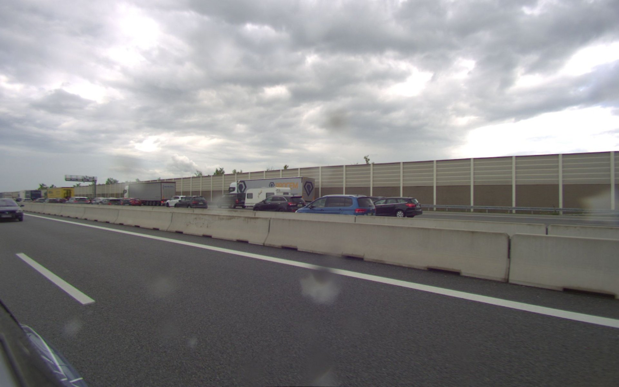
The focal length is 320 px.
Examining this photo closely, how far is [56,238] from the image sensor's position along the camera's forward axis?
38.9ft

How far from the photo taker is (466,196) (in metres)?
36.9

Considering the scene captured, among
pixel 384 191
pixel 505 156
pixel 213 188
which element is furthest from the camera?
pixel 213 188

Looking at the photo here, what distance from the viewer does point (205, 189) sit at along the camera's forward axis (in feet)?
220

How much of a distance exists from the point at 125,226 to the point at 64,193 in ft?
256

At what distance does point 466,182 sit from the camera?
37.1 m

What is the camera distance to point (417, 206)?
20633 mm

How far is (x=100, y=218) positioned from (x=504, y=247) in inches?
812

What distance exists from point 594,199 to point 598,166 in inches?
123

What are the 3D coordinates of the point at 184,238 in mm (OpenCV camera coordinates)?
(-4378, 1639, 11683)

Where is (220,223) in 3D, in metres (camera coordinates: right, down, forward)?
(-2.89, 1.05, 10.97)

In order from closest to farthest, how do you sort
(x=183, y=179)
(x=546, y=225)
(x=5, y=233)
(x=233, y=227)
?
(x=546, y=225)
(x=233, y=227)
(x=5, y=233)
(x=183, y=179)

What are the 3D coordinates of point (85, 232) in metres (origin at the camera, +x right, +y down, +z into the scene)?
(-9.42, 1.66, 13.85)

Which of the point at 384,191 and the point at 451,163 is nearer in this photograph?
the point at 451,163

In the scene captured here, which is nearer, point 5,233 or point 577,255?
point 577,255

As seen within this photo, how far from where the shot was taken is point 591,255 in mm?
4728

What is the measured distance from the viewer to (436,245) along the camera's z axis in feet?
20.3

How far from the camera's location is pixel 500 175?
116 feet

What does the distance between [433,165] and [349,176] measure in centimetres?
1109

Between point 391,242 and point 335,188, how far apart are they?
39.3 metres

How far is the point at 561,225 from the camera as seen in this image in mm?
8357

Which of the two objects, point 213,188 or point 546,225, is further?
point 213,188

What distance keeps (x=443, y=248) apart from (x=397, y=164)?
36741 millimetres
